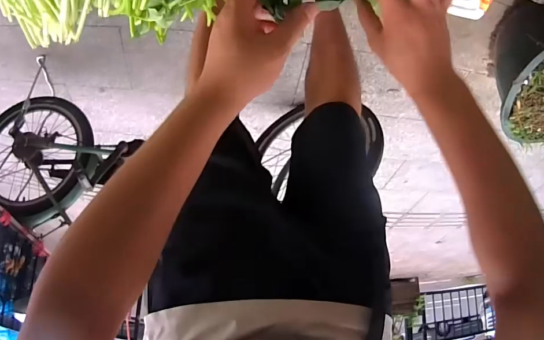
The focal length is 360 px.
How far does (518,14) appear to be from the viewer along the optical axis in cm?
77.6

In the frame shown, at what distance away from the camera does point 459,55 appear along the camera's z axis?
998 mm

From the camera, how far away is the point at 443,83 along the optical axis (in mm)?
333

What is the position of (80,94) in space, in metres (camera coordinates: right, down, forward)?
(-0.748, -0.278, 1.226)

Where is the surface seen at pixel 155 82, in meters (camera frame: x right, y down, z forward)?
(-0.394, -0.287, 1.131)

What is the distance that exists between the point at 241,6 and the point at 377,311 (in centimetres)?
40.0

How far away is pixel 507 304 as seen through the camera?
27.8 cm

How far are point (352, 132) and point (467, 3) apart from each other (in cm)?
32.1

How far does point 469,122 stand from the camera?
328 mm

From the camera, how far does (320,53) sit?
0.708 metres

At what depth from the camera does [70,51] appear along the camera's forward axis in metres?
1.064

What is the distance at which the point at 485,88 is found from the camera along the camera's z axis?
3.733 ft

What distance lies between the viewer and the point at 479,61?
1.028 metres

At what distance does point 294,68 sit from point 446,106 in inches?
32.62

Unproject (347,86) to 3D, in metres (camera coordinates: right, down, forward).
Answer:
(0.137, -0.150, 0.624)

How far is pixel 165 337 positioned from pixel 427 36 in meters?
0.484
